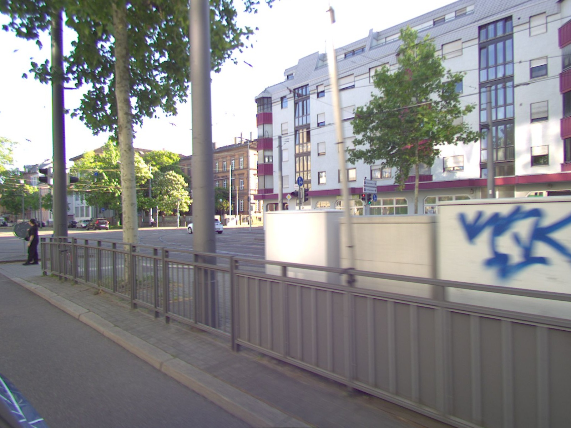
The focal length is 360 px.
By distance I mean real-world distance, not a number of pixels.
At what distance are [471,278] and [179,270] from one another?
428 inches

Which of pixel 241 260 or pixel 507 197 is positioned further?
pixel 507 197

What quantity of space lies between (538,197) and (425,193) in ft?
25.1

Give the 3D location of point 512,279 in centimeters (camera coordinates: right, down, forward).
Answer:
(134, 38, 209)

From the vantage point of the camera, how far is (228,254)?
1723cm

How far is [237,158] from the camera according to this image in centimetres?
7272

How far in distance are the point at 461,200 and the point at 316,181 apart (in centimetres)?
1346

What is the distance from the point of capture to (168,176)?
73114 mm

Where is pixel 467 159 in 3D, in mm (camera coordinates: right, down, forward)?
(13096, -3837, 25499)

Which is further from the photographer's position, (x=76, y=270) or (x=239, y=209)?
(x=239, y=209)

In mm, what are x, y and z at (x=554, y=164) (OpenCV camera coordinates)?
(16811, -3017, 22078)

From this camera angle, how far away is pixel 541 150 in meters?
22.6

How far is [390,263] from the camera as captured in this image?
267 centimetres

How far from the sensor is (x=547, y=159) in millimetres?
22400

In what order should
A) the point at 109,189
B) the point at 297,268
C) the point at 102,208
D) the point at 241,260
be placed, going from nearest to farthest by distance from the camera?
the point at 297,268 < the point at 241,260 < the point at 109,189 < the point at 102,208

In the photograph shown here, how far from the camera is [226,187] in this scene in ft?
246

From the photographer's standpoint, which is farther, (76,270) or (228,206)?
(228,206)

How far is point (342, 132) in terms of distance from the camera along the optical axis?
261 cm

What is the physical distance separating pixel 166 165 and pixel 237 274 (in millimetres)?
66972

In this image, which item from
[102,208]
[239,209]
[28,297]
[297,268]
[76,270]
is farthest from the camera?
[239,209]

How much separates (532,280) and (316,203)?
108 feet

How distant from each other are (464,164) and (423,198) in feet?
12.4

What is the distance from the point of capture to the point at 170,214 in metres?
58.9
